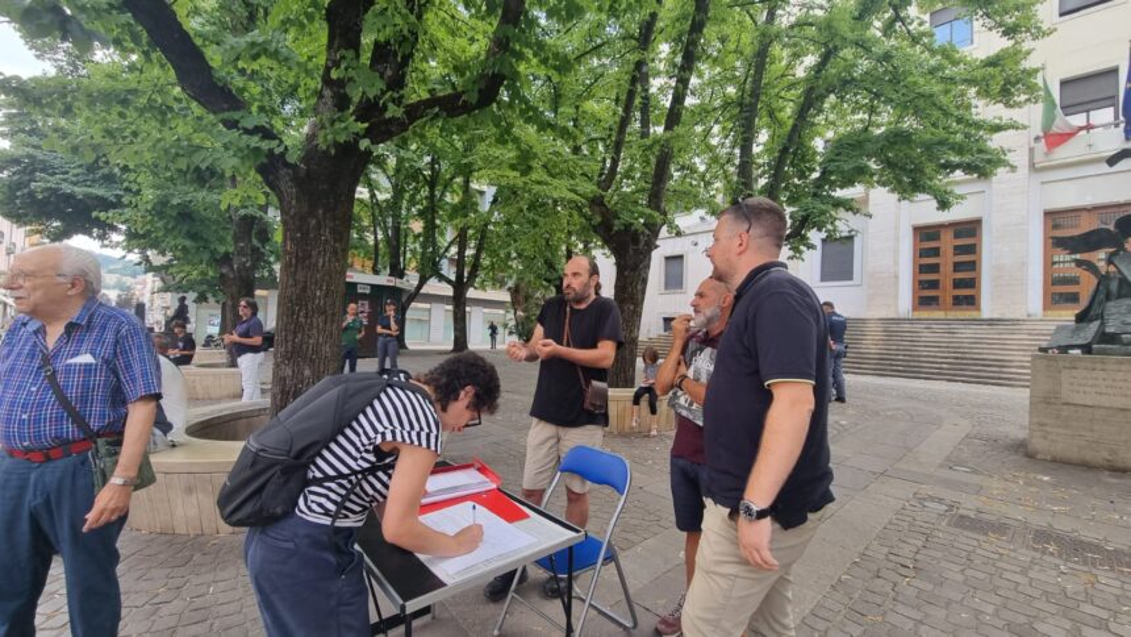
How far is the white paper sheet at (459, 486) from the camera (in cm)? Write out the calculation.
Opposite edges: (421, 501), (496, 483)
Real size ~ 35.6 cm
Size in the image = sqrt((496 - 421)**2 + (501 - 483)**2) = 77 px
Focal length ~ 510 px
Distance from the camera = focal length * real size / size in the image = 510 * 35.6 / 77 = 235.8 cm
